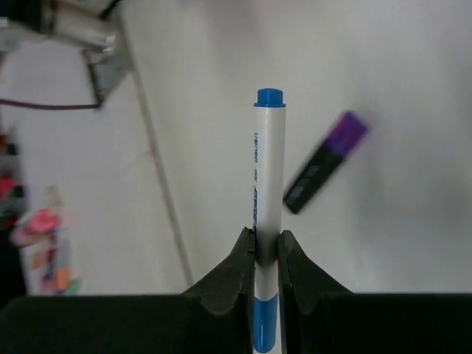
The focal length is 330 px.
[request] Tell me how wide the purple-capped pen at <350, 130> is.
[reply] Around 0.023 m.
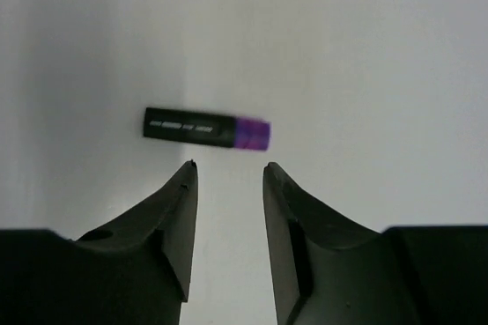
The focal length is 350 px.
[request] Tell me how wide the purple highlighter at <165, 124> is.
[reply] Around 0.025 m.
